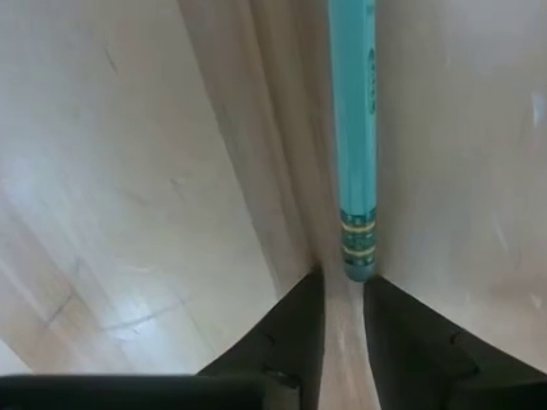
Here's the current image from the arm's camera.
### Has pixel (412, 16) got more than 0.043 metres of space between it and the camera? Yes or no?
yes

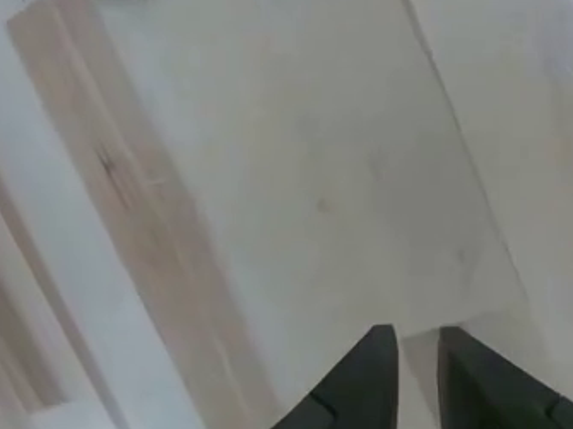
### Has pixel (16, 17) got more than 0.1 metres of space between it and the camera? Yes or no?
yes

